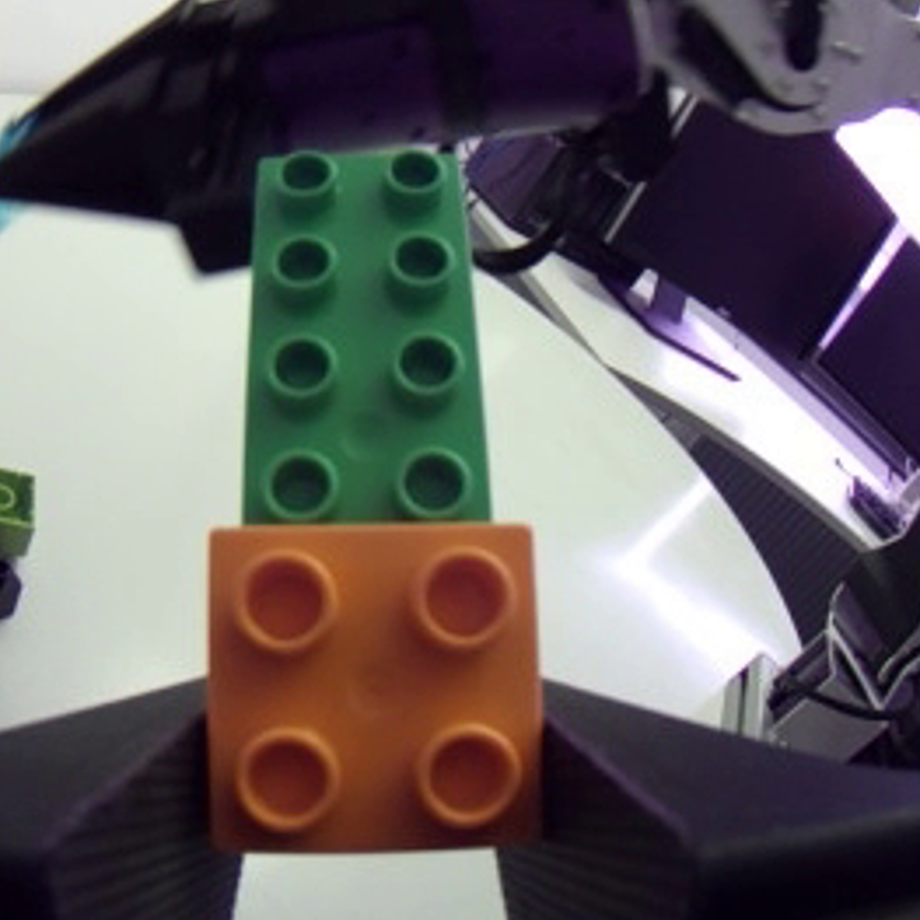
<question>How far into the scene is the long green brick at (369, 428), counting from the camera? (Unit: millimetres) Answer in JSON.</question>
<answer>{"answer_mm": 96}</answer>
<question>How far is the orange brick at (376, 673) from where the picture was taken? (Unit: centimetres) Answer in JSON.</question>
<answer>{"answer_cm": 8.2}</answer>
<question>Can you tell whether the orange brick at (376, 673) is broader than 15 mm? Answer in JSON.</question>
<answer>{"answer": true}</answer>
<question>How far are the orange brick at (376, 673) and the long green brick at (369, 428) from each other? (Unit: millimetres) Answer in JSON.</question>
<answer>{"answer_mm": 30}</answer>
